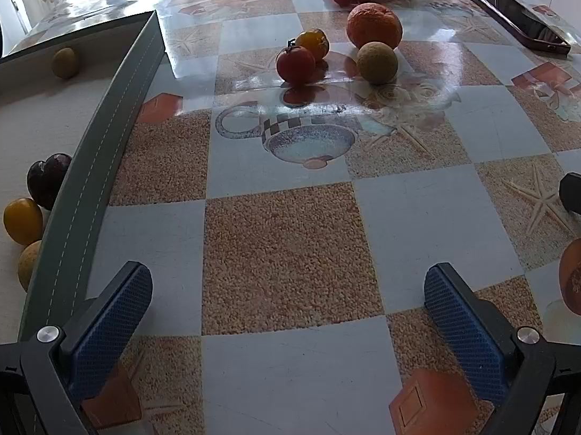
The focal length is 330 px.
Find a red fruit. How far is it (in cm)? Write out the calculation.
Location: (297, 65)
Opposite edges: (278, 54), (313, 75)
Size in pixels = sqrt((313 - 278)**2 + (75 - 54)**2) = 41 px
Real size ~ 2.3 cm
Distance = focal length * real size / size in pixels = 330 * 2.3 / 41 = 18.5 cm
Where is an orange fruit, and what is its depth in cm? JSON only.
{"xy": [370, 22], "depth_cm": 19.2}
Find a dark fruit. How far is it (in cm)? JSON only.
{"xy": [45, 178], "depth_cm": 12.6}
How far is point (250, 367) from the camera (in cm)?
9.5
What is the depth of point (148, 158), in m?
0.161
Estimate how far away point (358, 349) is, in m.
0.097
